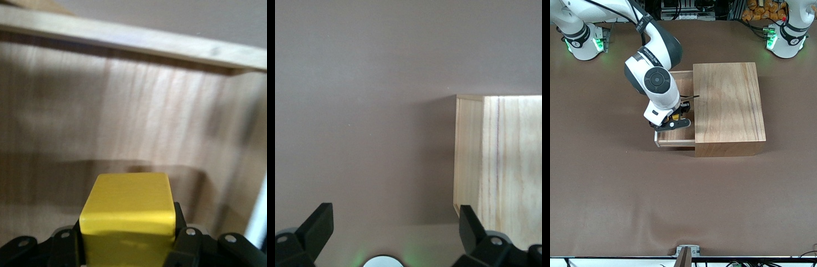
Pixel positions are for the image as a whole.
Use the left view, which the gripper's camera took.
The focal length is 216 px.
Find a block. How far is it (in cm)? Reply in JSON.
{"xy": [127, 213], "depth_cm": 11.7}
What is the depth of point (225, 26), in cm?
25.8
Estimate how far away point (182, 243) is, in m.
0.10
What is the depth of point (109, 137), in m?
0.19
